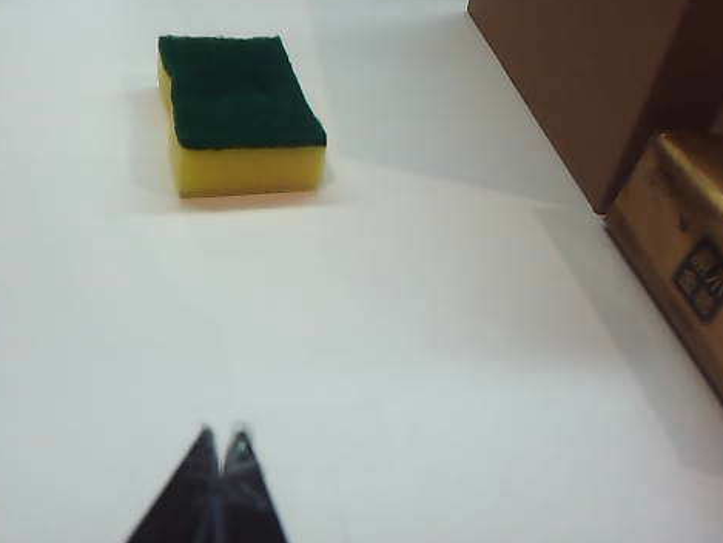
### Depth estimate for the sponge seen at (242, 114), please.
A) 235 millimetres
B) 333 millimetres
B) 333 millimetres

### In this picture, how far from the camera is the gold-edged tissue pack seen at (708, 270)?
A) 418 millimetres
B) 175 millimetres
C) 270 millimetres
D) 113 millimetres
C) 270 millimetres

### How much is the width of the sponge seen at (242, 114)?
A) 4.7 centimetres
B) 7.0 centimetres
B) 7.0 centimetres

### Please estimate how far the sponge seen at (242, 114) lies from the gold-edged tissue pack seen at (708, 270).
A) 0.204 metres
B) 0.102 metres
A) 0.204 metres

